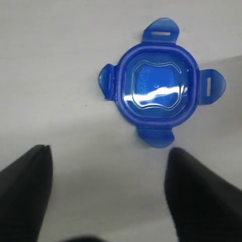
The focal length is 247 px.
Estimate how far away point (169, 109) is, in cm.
23.8
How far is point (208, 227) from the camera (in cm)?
7.5
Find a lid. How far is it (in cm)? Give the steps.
Position in the image: (158, 91)
Edges: (124, 117), (191, 55)
Span in pixels = √((191 − 124)² + (117 − 55)²) = 91 px
Actual span ≈ 8.8 cm
Depth = focal length × actual span / span in pixels = 247 × 8.8 / 91 = 23.9 cm
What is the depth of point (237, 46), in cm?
24.7
